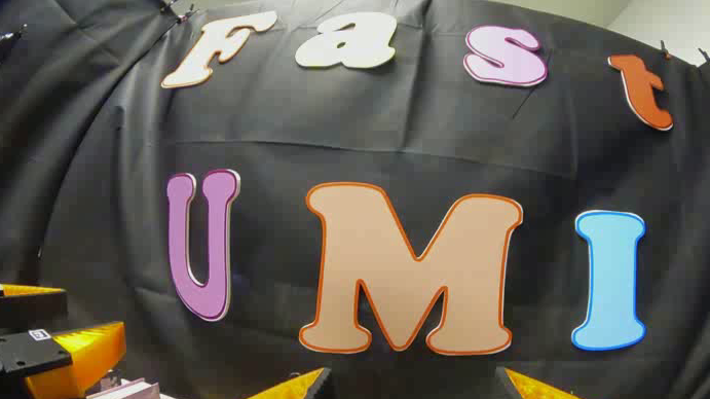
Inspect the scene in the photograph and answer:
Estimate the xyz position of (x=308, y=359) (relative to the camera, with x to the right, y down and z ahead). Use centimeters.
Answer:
(-9.7, 32.0, 52.8)

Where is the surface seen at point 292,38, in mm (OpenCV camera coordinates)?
(-171, -438, 701)

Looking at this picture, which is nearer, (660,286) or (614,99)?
(660,286)

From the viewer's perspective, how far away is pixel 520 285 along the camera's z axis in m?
0.477

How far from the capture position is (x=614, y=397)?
37.6cm

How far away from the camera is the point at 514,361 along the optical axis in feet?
1.483

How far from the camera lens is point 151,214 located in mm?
599

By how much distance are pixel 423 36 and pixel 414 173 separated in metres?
0.372

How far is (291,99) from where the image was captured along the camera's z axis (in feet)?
2.093

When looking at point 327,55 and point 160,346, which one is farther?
point 327,55

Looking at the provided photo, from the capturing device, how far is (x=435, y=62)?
605 millimetres

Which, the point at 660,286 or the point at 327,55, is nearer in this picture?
the point at 660,286

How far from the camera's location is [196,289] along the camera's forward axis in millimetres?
566

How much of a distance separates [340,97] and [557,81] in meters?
0.444

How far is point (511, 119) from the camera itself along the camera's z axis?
0.539m

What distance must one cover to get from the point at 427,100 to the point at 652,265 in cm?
57.9

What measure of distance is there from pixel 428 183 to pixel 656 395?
72.1cm

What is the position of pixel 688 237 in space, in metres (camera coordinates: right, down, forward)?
(0.684, 0.069, 0.413)

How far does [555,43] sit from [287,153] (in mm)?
651

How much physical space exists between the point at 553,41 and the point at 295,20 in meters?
0.631

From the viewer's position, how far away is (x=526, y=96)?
548 mm
